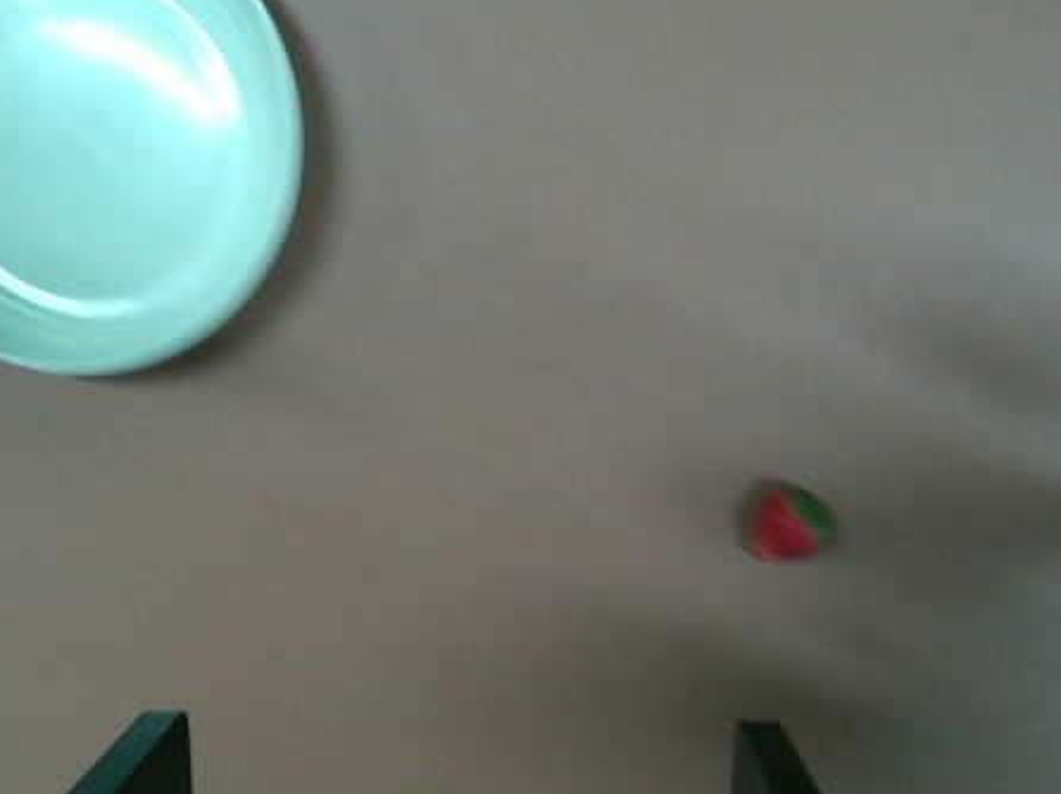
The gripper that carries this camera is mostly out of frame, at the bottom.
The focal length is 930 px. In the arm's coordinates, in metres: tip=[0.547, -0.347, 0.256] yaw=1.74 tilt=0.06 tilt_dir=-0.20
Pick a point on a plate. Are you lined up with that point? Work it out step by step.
Plate: pixel (55, 115)
Going straight down, the gripper lands at: (511, 479)
Offset right in the image ≈ -0.194 m
Offset up in the image ≈ 0.162 m
Image right, in the arm's axes = (cos(yaw), sin(yaw)) = (cos(1.74), sin(1.74)) = (-0.168, 0.986)
Image up, in the arm's axes = (-sin(yaw), cos(yaw)) = (-0.986, -0.168)
Move = offset right × image right + offset up × image up = -0.194 × (-0.168, 0.986) + 0.162 × (-0.986, -0.168) = (-0.127, -0.219) m
New position = tip + move = (0.547, -0.347) + (-0.127, -0.219) = (0.420, -0.566) m
Distance to move = √((-0.127)² + (-0.219)²) = 0.253 m
Lined up (within 0.02 m)? 0.253 ≥ 0.02, so no
